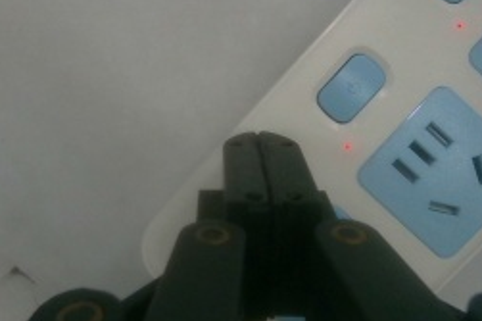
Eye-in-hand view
Query: If this image were displayed normally, would the light blue rocker switch show up on the right or left half?
Result: right
Query: Which way, left or right, should you tell someone standing behind the camera and facing the same way to turn so the light blue rocker switch is straight ahead?
Result: right
